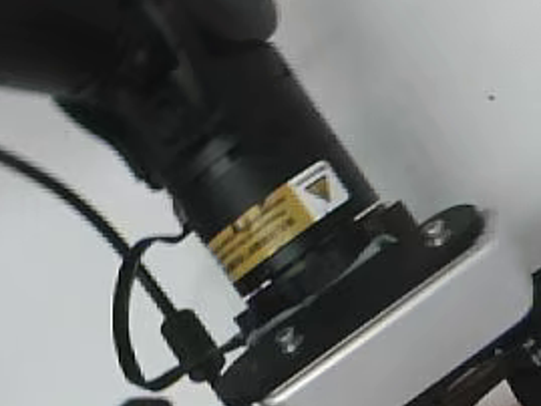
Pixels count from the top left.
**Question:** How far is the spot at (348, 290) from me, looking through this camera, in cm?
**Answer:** I'd estimate 24.9 cm.

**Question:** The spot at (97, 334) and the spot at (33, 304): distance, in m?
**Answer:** 0.036 m

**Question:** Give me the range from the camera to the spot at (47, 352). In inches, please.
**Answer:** 18.3 in, roughly.

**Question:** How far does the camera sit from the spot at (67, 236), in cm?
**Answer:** It's 47.4 cm away.

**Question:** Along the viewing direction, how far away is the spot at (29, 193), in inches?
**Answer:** 19.1 in, roughly.

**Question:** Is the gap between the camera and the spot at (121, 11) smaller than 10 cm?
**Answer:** No.

